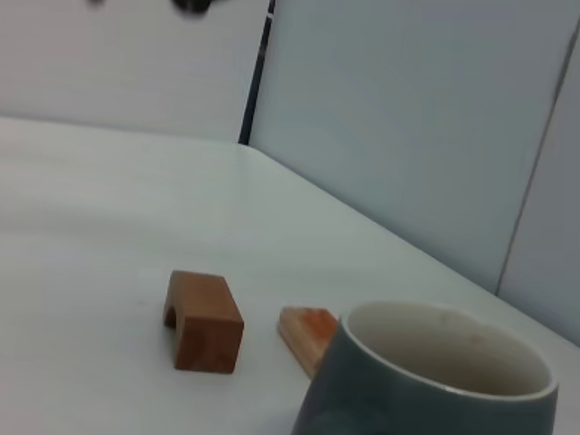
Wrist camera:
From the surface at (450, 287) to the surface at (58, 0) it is 44.7 cm.
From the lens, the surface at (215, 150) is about 91.3 cm away.
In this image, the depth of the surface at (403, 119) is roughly 76.7 cm.
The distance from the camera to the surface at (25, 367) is 40.2 cm.
